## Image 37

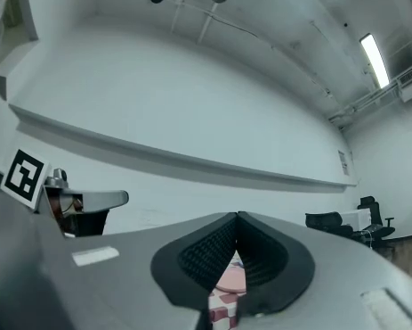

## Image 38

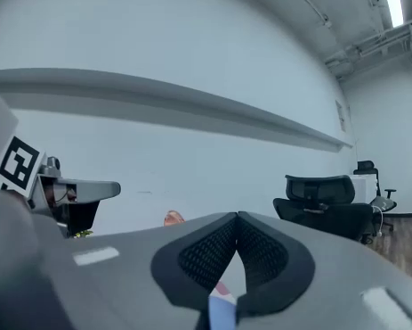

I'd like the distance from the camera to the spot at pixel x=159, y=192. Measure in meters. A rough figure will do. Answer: Judging by eye, the spot at pixel x=159, y=192 is 0.7 m from the camera.
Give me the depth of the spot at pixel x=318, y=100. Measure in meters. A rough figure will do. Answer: The distance from the camera to the spot at pixel x=318, y=100 is 1.1 m.
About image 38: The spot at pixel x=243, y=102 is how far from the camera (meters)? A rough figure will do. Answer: The camera sees the spot at pixel x=243, y=102 at a depth of 0.7 m.
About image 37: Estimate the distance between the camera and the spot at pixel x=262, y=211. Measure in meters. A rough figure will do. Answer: Measured from the camera, the spot at pixel x=262, y=211 is 1.2 m away.
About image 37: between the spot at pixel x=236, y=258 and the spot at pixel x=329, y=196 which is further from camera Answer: In terms of distance to the camera, between the spot at pixel x=236, y=258 and the spot at pixel x=329, y=196 the larger belongs to the spot at pixel x=329, y=196.
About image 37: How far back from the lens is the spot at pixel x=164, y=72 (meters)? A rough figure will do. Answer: The estimated depth of the spot at pixel x=164, y=72 from the camera is 1.1 m.
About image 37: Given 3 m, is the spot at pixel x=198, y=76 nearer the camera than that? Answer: Yes.
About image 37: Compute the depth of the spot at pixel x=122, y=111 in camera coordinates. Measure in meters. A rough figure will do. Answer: The spot at pixel x=122, y=111 appears at a camera distance of 0.9 m.
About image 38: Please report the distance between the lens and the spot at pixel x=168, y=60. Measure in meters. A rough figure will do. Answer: The depth of the spot at pixel x=168, y=60 is 0.5 m.
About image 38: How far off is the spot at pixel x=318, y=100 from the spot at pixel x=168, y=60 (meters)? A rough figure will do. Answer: The segment joining the spot at pixel x=168, y=60 and the spot at pixel x=318, y=100 has a length of 1.6 m.
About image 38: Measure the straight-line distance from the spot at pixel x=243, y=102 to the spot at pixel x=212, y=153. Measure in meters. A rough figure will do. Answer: The direct distance between the spot at pixel x=243, y=102 and the spot at pixel x=212, y=153 works out to 0.3 m.
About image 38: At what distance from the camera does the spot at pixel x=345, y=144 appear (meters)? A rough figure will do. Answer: Seen from the camera, the spot at pixel x=345, y=144 lies at a depth of 1.5 m.
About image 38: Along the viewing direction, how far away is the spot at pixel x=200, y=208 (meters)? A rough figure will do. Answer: The scene depth at the spot at pixel x=200, y=208 is 0.7 m.
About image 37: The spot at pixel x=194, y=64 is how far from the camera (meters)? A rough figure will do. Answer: The scene depth at the spot at pixel x=194, y=64 is 1.3 m.
